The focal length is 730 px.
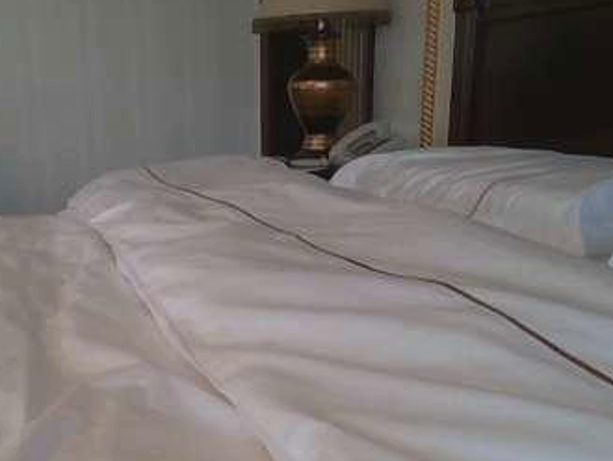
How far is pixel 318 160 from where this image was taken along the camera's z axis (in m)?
2.284

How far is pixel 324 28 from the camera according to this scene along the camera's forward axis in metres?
2.420

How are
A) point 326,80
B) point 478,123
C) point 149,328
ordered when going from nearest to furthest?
point 149,328
point 478,123
point 326,80

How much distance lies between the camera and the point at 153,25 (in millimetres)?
3465

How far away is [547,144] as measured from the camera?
5.846ft

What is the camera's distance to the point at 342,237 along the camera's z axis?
30.04 inches

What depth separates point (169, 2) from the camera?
3481 mm

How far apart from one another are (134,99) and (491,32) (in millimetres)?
2001

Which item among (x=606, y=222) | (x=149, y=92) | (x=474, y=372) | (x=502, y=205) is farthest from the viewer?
(x=149, y=92)

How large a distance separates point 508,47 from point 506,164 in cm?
49.9

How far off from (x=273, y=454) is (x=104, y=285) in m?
0.474

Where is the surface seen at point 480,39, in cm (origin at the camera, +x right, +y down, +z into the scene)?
(42.1, -46.7, 197.5)

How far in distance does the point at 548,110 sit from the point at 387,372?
1451mm

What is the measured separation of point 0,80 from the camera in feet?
10.638

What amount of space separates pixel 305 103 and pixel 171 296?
5.894 ft

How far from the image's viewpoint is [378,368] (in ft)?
1.472

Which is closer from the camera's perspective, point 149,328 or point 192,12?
point 149,328

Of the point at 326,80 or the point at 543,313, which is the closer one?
the point at 543,313

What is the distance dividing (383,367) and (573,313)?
0.123m

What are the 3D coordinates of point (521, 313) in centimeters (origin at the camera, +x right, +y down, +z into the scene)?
(13.5, 5.4, 48.7)

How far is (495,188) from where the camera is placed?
1.328 meters

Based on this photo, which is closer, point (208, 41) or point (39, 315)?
point (39, 315)

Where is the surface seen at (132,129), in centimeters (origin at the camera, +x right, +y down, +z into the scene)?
(-83.6, -48.8, 350.2)
